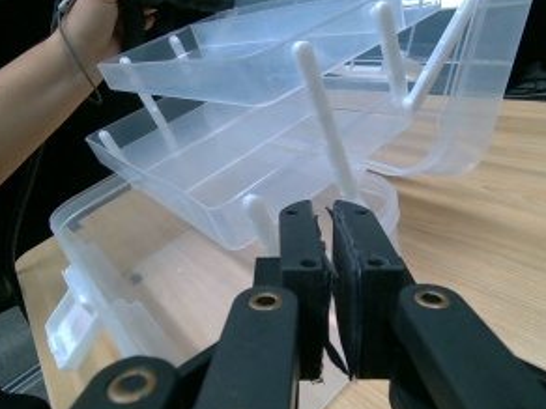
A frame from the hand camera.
Camera-to-spot at (494, 266) range? Reply in plain English. Answer: The z-distance from the camera to the spot at (494, 266) is 308 mm.
Camera-to-spot at (414, 193) range? Reply in plain English. Answer: The z-distance from the camera to the spot at (414, 193) is 418 mm.
Camera-to-spot at (23, 408) range? Reply in plain English. Answer: The z-distance from the camera to the spot at (23, 408) is 410 mm.
Camera-to-spot at (535, 96) range? Reply in plain English. Answer: The z-distance from the camera to the spot at (535, 96) is 1759 mm.
Camera-to-spot at (124, 346) range? Reply in plain English. Answer: The z-distance from the camera to the spot at (124, 346) is 224 mm.
Camera-to-spot at (429, 189) range? Reply in plain English. Answer: The z-distance from the camera to the spot at (429, 189) is 415 mm.
Tell me how far into the scene the spot at (122, 327) sits, measured from the camera. Reply in plain English. Answer: From the lens, the spot at (122, 327) is about 239 mm away.
Between the spot at (414, 193) and the spot at (23, 408), what's the distance? Reply in plain English. Answer: A straight line from the spot at (414, 193) to the spot at (23, 408) would be 449 mm long.
